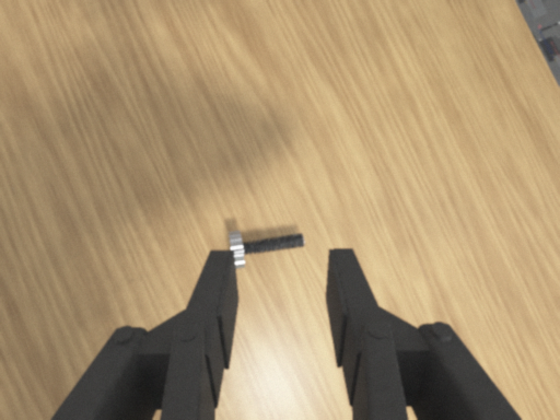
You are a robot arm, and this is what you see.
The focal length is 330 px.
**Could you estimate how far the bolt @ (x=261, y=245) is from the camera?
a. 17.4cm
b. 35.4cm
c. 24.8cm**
c. 24.8cm

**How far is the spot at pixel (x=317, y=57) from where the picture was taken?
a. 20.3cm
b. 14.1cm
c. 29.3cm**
c. 29.3cm

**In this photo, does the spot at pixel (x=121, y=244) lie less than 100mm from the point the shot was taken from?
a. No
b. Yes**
a. No

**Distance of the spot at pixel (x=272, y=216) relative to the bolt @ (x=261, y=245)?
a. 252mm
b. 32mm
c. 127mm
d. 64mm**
b. 32mm

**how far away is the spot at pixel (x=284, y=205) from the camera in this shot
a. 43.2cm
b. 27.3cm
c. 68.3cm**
b. 27.3cm

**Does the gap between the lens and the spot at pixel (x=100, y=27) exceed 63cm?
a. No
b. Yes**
a. No

